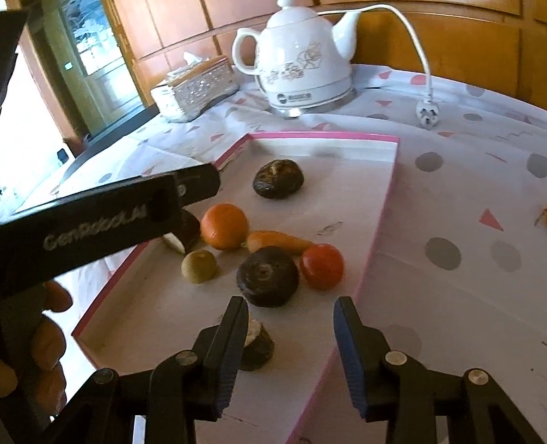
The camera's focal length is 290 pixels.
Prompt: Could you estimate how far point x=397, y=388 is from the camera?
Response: about 6.2 cm

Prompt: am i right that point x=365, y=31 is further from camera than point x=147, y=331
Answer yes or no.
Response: yes

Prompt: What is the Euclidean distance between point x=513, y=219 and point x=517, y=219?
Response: about 0.4 cm

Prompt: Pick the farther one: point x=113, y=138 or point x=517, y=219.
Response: point x=113, y=138

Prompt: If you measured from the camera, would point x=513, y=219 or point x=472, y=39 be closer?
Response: point x=513, y=219

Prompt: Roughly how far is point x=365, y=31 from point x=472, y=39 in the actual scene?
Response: about 19.6 cm

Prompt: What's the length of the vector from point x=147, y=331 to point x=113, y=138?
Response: about 70.5 cm

